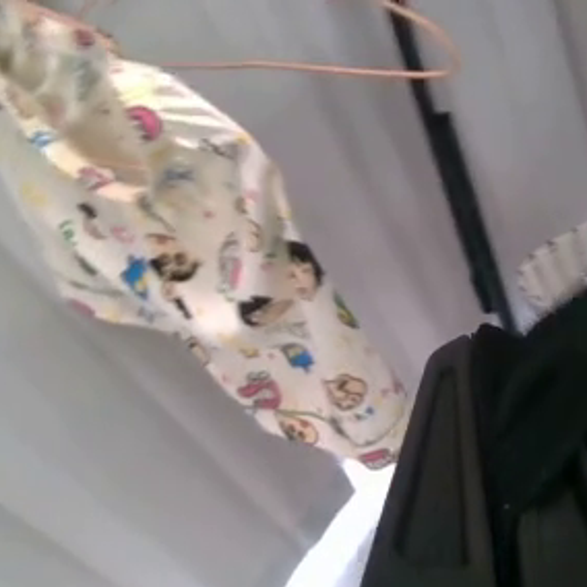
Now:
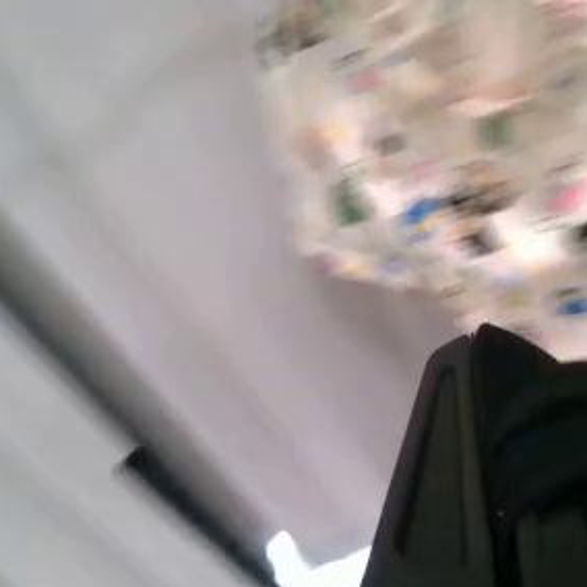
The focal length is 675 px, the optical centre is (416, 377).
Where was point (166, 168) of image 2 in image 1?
out of view
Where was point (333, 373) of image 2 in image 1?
[104, 474]
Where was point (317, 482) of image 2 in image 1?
out of view
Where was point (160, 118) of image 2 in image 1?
out of view
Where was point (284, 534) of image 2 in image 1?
out of view
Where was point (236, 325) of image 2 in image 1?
out of view
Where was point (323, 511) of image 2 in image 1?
out of view
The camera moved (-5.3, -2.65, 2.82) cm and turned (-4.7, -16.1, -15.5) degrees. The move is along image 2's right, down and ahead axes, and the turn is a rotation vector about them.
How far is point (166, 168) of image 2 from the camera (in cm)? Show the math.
Match in image 1: out of view, so can't triangulate
Depth by eye ≈ 87.1 cm
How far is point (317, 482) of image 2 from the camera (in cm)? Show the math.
Match in image 1: out of view, so can't triangulate
Depth by eye ≈ 124.7 cm
